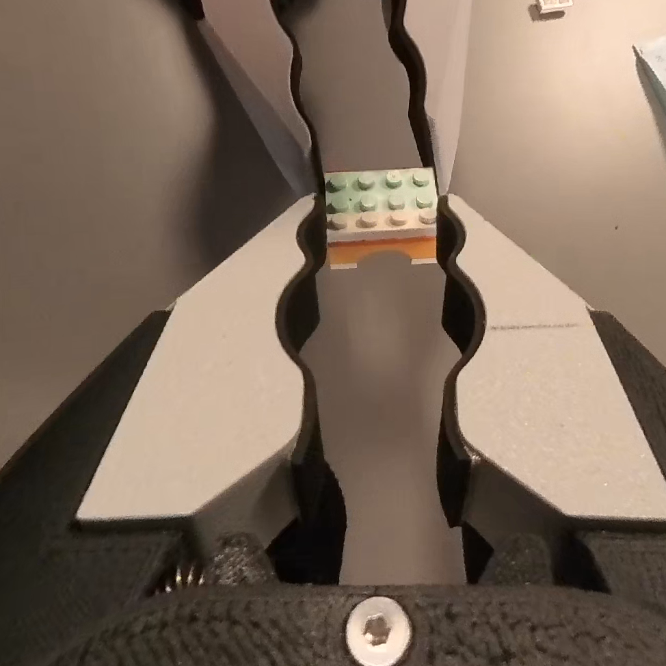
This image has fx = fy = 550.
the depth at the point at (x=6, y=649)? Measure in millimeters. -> 61
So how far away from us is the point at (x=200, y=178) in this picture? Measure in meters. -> 0.214
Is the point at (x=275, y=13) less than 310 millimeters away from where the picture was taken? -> yes
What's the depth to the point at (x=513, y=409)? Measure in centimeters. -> 7.7
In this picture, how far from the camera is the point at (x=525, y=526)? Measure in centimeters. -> 6.9
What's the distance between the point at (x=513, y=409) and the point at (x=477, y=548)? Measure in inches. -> 5.7
